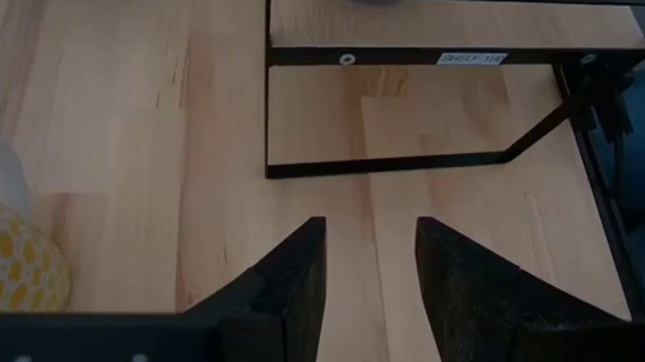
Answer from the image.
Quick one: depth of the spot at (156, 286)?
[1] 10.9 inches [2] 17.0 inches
[1]
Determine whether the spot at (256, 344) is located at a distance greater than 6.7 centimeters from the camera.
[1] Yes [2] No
[2]
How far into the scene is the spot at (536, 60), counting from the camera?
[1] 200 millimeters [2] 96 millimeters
[1]
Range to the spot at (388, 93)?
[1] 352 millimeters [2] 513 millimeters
[1]
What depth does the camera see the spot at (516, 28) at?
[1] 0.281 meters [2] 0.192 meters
[2]
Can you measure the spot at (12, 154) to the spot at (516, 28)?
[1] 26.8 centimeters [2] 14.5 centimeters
[1]
